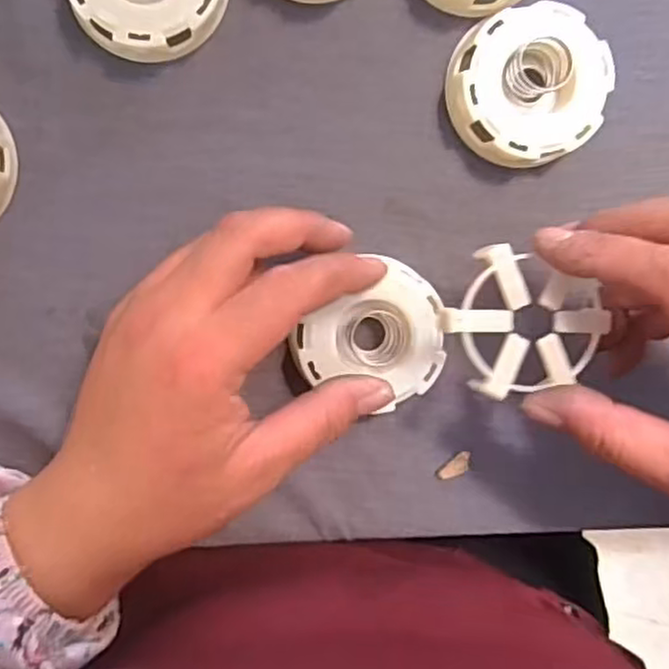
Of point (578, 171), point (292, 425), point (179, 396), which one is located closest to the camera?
point (179, 396)

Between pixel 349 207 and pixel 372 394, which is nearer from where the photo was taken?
pixel 372 394

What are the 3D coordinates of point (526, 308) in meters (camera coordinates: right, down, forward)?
(0.072, -0.011, 0.270)

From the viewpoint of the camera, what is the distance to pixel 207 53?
0.286 meters

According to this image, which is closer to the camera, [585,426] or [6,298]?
[585,426]

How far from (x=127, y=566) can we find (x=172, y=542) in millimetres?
18

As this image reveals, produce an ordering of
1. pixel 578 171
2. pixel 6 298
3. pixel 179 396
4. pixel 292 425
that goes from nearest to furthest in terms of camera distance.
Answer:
1. pixel 179 396
2. pixel 292 425
3. pixel 6 298
4. pixel 578 171

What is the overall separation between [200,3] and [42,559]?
0.713ft

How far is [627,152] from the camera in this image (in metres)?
0.322

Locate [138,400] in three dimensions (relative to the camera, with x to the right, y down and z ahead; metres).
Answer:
(-0.068, 0.022, 0.239)

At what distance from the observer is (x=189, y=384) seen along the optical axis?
0.769 ft

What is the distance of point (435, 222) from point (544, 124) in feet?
0.199

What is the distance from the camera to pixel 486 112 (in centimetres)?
29.1

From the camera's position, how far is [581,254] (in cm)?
25.0

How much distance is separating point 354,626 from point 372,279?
5.05 inches

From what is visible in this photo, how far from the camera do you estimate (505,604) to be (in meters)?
0.285

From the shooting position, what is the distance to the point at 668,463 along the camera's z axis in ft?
0.829

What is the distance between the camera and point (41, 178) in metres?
0.285

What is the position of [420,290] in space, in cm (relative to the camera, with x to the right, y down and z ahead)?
(3.6, -1.9, 29.9)

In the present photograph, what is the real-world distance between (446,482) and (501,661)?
0.088m

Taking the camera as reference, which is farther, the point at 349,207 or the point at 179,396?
the point at 349,207

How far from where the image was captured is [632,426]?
257 millimetres

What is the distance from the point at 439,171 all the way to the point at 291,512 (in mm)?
166
